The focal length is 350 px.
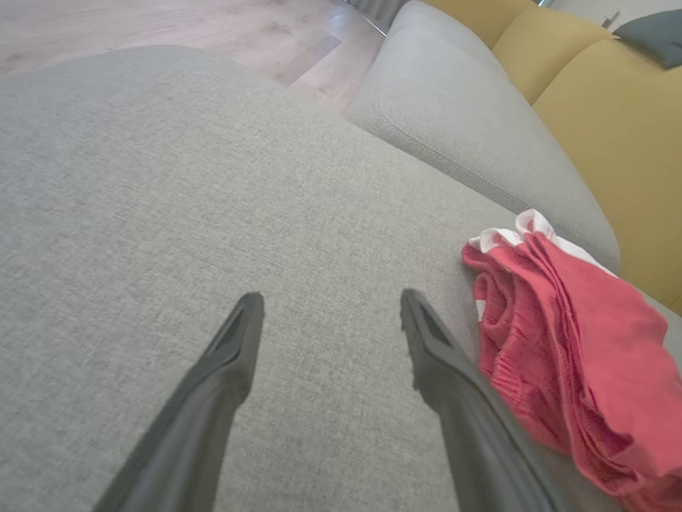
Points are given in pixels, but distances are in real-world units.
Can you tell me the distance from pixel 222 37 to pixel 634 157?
55.65 inches

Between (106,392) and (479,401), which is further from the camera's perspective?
(106,392)

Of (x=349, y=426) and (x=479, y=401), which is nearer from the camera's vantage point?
(x=479, y=401)

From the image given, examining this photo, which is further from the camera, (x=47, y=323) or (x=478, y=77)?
(x=478, y=77)

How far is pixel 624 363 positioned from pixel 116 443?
24.8 cm

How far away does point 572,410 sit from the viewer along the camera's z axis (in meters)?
0.153

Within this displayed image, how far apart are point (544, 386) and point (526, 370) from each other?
11 mm

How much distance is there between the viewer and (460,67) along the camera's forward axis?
0.977 m

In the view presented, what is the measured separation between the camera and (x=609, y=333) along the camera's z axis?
20.1 cm

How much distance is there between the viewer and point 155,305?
145mm

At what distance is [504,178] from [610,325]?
420mm

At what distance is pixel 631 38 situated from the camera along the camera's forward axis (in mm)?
1058

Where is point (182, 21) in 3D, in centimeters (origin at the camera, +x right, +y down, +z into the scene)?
(-59.4, -88.2, 129.4)

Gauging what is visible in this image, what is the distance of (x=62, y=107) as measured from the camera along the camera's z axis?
0.687 feet

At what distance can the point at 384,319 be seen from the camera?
7.54 inches

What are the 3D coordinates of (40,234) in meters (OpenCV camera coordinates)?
(-0.132, -0.010, 0.146)

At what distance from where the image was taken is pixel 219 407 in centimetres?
7.0

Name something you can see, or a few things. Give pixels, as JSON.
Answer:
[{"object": "garment", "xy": [586, 363]}]
